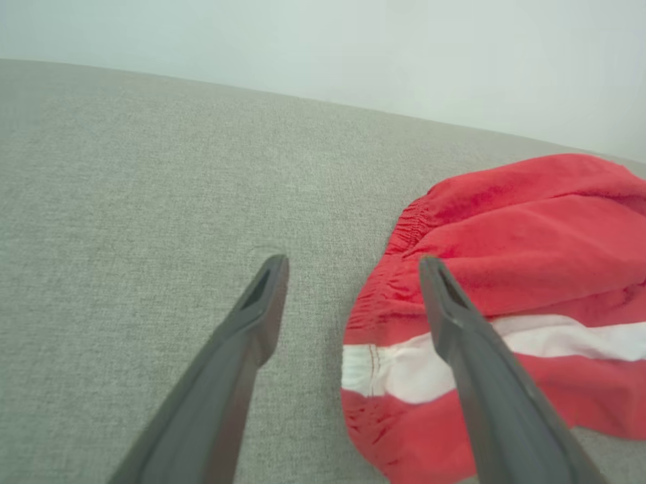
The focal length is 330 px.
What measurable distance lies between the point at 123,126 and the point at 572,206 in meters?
0.315

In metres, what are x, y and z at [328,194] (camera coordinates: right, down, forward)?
(0.004, -0.035, 0.241)

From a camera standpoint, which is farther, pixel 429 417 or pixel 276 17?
pixel 276 17

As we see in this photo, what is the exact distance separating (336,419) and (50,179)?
0.224 metres

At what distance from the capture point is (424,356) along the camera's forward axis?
12.7cm

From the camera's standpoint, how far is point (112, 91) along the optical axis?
0.989 ft

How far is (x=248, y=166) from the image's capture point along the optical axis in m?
0.247

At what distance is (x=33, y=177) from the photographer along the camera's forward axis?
208mm

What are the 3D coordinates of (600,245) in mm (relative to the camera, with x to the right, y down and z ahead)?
(140, 2, 152)

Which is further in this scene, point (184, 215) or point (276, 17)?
point (276, 17)

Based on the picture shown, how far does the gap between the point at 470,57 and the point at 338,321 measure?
1.830 feet

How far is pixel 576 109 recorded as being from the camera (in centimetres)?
61.3

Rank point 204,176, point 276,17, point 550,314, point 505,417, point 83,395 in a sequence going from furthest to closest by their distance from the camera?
point 276,17, point 204,176, point 550,314, point 83,395, point 505,417

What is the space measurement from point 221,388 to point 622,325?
214 millimetres

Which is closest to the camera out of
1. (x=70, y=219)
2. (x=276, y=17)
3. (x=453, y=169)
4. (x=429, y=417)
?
(x=429, y=417)

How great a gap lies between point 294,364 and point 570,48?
0.702m

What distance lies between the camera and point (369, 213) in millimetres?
234

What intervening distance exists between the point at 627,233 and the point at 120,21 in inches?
24.33

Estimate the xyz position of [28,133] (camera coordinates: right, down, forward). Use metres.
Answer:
(-0.212, -0.078, 0.239)

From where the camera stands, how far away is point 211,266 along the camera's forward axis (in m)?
0.184

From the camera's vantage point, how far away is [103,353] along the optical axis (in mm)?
147

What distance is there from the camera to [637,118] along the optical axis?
0.636 m

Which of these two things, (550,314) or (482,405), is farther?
(550,314)
